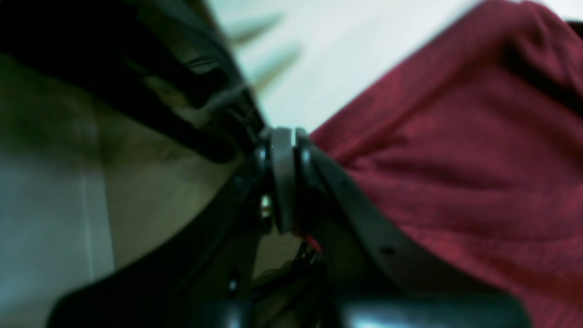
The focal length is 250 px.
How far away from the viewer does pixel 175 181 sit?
1.300m

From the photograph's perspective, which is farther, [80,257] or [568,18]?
[80,257]

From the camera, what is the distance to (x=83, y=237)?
132.0 centimetres

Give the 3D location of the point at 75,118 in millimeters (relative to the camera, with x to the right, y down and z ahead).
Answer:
(-1306, -278, 1492)

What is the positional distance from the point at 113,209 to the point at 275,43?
1.598m

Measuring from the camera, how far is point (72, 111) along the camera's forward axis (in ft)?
4.874

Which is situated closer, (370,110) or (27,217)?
(370,110)

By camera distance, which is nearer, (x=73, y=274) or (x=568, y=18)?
(x=568, y=18)

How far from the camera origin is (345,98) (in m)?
0.178

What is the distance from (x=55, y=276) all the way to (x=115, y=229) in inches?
12.08

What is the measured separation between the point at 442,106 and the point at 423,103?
12mm

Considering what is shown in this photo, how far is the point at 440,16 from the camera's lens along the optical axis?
0.170m

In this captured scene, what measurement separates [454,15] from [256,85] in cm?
15.0

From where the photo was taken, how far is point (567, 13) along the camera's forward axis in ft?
0.483

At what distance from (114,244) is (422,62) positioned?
5.485ft

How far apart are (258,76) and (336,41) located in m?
0.068

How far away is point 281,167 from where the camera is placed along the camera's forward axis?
9.8 cm

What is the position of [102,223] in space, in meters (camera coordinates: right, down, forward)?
(-1.086, 0.338, 1.418)

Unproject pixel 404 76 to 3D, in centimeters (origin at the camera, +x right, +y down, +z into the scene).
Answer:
(7.5, -5.8, 16.5)

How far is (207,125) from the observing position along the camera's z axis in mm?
1215

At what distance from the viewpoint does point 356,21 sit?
0.614ft
